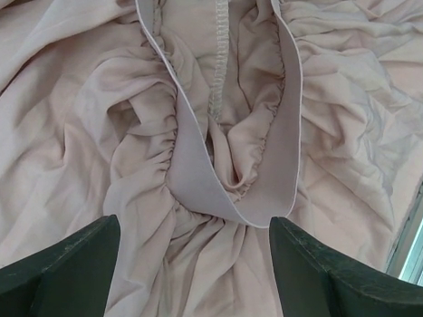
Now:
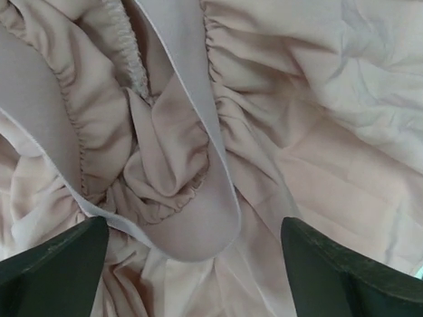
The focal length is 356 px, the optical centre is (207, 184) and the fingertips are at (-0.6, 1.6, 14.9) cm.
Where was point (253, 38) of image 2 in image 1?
[314, 107]
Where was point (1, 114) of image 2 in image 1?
[143, 98]
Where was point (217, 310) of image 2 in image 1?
[229, 299]
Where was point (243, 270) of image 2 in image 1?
[257, 266]
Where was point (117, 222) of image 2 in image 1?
[190, 200]
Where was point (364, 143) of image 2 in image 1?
[353, 194]
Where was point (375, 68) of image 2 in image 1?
[372, 144]
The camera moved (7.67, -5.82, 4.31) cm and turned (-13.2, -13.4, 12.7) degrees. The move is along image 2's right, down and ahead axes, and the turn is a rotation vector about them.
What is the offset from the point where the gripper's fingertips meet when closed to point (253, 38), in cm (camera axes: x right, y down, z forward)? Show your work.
Match in image 1: (314, 107)
Lens distortion: small
Without the rotation = (314, 107) rotated by (13.2, 13.4, -12.7) degrees = (394, -36)
Shift in x = 394 − 253 = 141 px
Pixels from centre = 394 − 207 = 187 px
Depth = (focal length × move right − pixels from centre × move ahead) ÷ shift = (356 × 7.67 − 187 × 4.31) ÷ 141 = (2730.52 − 805.97) ÷ 141 = 1924.55 ÷ 141 = 13.6 cm
Right of the camera = (x − centre x) × depth ÷ focal length = (253 − 207) × 13.6 ÷ 356 = 1.8 cm
Down from the camera = (y − centre y) × depth ÷ focal length = (38 − 184) × 13.6 ÷ 356 = -5.6 cm
Offset = (right, down, depth) − fingertips = (1.8, -5.6, 13.6) − (-0.6, 1.6, 14.9) = (2.4, -7.2, -1.3) cm
Would the fingertips close on that exact spot? no
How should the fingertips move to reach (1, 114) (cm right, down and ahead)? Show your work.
Match in image 1: (143, 98)
Lens distortion: small
Without the rotation = (143, 98) rotated by (13.2, 13.4, -12.7) degrees = (197, 16)
Shift in x = 197 − 1 = 196 px
Pixels from centre = 197 − 207 = -10 px
Depth = (focal length × move right − pixels from centre × move ahead) ÷ shift = (356 × 7.67 − (-10) × 4.31) ÷ 196 = (2730.52 − (-43.1)) ÷ 196 = 2773.62 ÷ 196 = 14.2 cm
Right of the camera = (x − centre x) × depth ÷ focal length = (1 − 207) × 14.2 ÷ 356 = -8.2 cm
Down from the camera = (y − centre y) × depth ÷ focal length = (114 − 184) × 14.2 ÷ 356 = -2.8 cm
Offset = (right, down, depth) − fingertips = (-8.2, -2.8, 14.2) − (-0.6, 1.6, 14.9) = (-7.6, -4.4, -0.7) cm
Would the fingertips close on that exact spot? no
